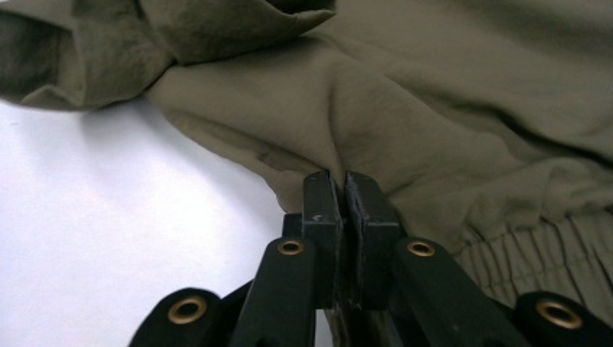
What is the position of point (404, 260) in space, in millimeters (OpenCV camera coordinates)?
(21, 18, 66)

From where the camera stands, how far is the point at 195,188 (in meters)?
0.124

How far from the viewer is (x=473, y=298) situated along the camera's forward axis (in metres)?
0.055

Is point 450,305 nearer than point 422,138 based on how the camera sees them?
Yes

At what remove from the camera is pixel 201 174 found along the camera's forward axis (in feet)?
0.415

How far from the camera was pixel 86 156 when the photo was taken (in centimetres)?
12.8

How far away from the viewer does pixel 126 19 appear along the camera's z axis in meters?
0.122

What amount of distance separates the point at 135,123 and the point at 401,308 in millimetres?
122

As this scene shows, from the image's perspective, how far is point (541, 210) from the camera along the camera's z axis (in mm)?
117

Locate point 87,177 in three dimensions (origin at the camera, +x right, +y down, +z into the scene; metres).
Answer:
(-0.087, 0.001, 0.124)

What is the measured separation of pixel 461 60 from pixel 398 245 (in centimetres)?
12.9

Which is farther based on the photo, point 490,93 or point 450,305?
point 490,93

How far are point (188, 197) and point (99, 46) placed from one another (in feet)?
0.218

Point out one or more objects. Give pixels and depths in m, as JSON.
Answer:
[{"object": "green cloth", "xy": [434, 123], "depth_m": 0.126}]

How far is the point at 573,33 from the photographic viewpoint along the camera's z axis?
155 mm

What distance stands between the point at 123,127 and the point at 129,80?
2.1 centimetres

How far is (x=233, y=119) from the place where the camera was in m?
0.108

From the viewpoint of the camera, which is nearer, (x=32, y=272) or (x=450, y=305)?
(x=450, y=305)
